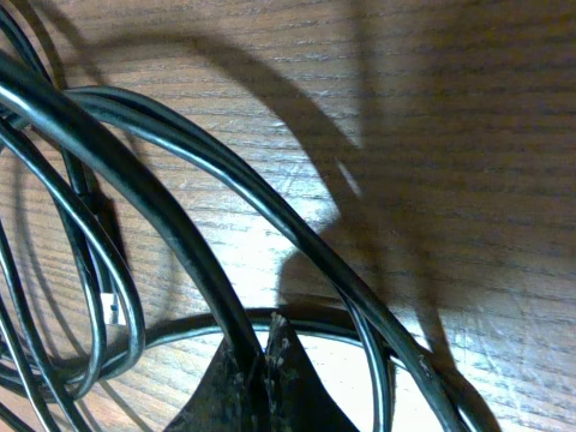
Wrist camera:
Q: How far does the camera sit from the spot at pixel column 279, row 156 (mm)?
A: About 95 millimetres
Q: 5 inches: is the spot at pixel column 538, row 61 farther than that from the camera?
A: No
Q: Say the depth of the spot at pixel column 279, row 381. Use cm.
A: About 6.7 centimetres
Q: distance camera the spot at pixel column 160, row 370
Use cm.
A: About 13.4 centimetres
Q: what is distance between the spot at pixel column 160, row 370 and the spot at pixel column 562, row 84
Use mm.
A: About 136 millimetres
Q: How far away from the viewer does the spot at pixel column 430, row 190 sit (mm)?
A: About 86 millimetres
